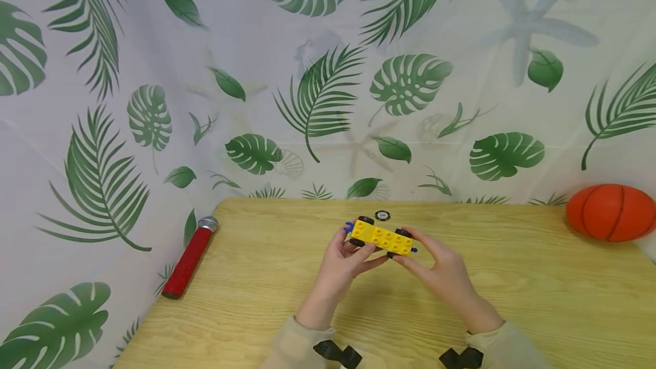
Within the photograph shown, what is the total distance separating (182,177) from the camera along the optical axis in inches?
24.33

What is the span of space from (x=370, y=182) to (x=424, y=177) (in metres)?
0.136

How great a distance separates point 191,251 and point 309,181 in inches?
13.86

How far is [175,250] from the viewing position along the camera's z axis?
0.626m

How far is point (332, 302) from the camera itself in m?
0.394

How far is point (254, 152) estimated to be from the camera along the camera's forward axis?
0.693 m

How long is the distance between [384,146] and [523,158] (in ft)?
0.975

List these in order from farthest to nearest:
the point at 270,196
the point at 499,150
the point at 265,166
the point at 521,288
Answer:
the point at 270,196 → the point at 265,166 → the point at 499,150 → the point at 521,288

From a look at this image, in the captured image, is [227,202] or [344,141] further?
[227,202]

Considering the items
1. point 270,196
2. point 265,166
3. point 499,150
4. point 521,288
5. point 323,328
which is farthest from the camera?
point 270,196

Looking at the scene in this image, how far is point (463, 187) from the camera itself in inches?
26.40

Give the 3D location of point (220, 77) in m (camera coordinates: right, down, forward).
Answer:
(-0.203, -0.244, 0.547)

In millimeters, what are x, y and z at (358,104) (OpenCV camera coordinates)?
(83, -187, 563)

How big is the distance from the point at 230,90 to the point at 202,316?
0.518m

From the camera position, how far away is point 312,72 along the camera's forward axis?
52.7 centimetres

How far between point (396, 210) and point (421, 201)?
75 millimetres

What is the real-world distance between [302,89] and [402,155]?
28.6cm

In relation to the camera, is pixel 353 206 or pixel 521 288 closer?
pixel 521 288

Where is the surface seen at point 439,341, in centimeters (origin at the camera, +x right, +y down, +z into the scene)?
(20.5, 29.8, 45.2)

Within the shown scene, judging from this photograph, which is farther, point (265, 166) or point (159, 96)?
point (265, 166)

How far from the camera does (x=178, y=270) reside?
60.2 centimetres

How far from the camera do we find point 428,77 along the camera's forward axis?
1.638 feet

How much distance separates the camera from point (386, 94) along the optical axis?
53.8 cm
